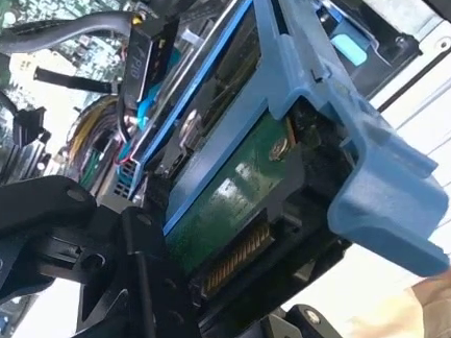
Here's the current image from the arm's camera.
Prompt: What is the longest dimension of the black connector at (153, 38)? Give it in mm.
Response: around 24 mm

